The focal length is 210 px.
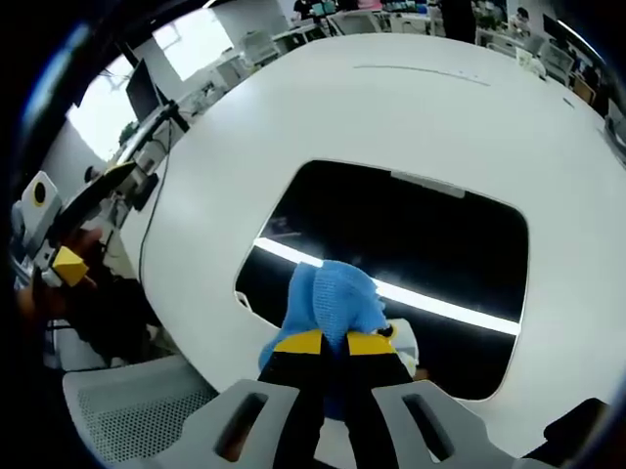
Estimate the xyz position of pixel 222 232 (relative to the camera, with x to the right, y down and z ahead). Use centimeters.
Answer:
(-11.3, -0.8, 20.9)

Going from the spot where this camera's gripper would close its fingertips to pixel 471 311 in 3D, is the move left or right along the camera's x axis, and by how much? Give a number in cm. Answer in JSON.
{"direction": "right", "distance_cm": 8.9}

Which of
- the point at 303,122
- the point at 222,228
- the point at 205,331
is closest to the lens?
the point at 205,331

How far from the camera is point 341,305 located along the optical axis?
108 millimetres

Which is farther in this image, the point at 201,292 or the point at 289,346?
the point at 201,292

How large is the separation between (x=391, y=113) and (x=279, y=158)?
15.8 centimetres

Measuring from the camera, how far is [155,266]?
0.231 m

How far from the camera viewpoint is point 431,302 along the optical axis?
0.121 m

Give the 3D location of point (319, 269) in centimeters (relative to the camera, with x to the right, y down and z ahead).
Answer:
(-0.3, 1.8, 12.1)

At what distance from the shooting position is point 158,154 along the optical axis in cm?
222.9

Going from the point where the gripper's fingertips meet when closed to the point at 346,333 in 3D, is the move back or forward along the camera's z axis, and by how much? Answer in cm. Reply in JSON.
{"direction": "back", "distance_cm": 2.5}

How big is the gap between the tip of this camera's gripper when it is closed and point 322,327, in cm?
2.8

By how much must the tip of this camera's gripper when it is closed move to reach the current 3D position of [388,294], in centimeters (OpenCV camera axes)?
(3.2, -1.8, 0.4)

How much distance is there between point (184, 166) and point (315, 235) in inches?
14.24

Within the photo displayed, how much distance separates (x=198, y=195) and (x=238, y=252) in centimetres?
14.8

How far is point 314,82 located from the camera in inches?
13.35

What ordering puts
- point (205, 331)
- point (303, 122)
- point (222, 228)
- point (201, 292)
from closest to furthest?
point (205, 331) → point (201, 292) → point (222, 228) → point (303, 122)

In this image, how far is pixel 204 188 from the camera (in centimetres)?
26.3

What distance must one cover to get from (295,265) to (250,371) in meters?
0.099

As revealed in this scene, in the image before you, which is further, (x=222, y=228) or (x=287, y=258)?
(x=222, y=228)

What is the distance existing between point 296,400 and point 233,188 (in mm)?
246

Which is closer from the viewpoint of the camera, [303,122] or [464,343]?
[464,343]

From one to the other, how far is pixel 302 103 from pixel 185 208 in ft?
0.847

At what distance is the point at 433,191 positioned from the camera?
155mm

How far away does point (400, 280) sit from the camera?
0.439ft

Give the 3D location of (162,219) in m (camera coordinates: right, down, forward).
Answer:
(-0.280, -0.035, 0.276)

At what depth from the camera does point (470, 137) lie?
17.6 centimetres
